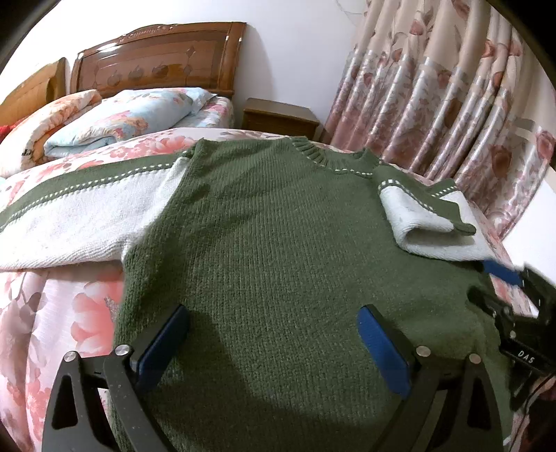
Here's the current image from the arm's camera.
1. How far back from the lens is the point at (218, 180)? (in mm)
180mm
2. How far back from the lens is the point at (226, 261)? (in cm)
13.1cm
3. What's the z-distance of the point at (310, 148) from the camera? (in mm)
259mm
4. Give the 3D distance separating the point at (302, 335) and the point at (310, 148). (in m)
0.232m
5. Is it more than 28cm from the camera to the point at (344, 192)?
no
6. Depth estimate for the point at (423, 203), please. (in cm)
21.0cm
